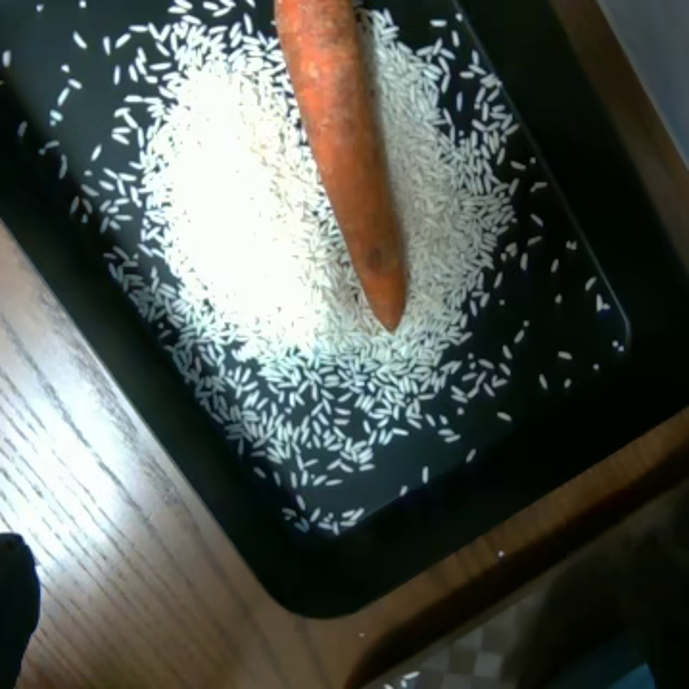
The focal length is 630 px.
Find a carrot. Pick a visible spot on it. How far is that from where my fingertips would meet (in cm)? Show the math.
Where the fingertips would meet: at (319, 565), depth ≈ 9.5 cm
Carrot: at (348, 173), depth ≈ 22.1 cm
Forward = object depth - fingertip depth = 22.1 - 9.5 = 12.6 cm
Right of the fingertips ≈ 0.9 cm
Down from the fingertips ≈ -9.4 cm
Total distance = sqrt(forward^2 + right^2 + down^2) = sqrt(12.6^2 + 0.9^2 + (-9.4)^2) = 15.7 cm
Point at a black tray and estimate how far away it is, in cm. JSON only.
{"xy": [327, 574], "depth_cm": 25.0}
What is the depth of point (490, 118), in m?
0.239
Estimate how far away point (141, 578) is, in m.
0.263
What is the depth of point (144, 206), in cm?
23.5
